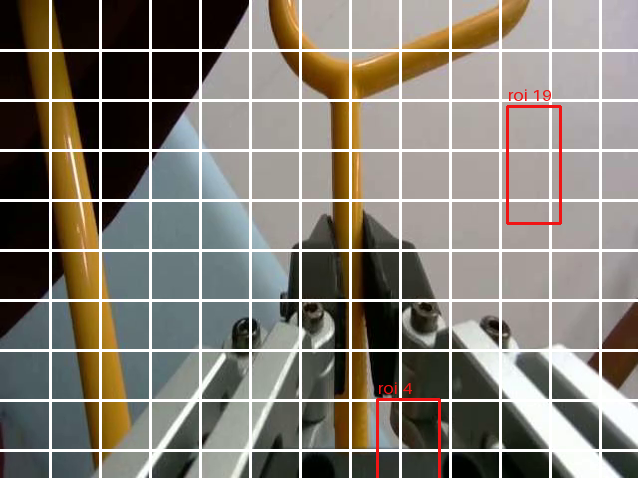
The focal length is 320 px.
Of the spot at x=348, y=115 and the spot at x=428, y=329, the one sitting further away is the spot at x=348, y=115.
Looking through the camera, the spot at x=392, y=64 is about 0.124 m away.
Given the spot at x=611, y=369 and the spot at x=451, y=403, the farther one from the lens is the spot at x=611, y=369.
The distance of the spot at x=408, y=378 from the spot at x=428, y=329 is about 0.011 m.
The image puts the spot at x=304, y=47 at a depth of 0.130 m.
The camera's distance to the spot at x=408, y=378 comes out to 0.085 m.
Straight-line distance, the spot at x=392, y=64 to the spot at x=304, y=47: 0.035 m.
